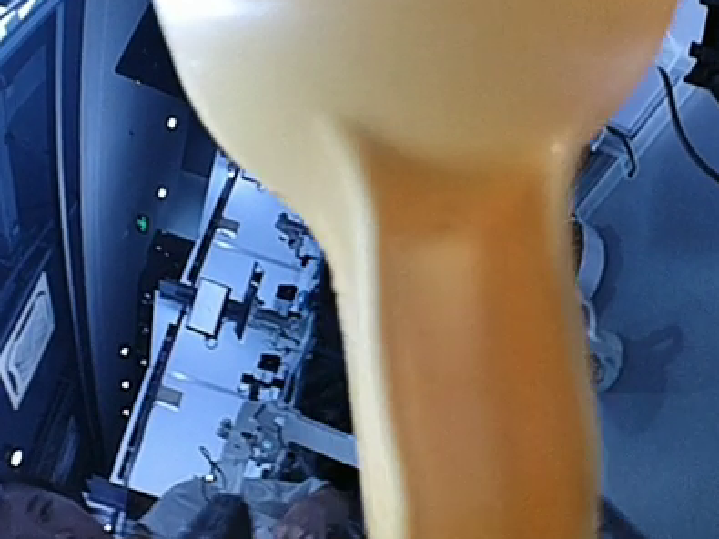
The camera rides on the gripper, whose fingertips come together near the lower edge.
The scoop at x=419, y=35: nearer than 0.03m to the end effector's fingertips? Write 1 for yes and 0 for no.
0
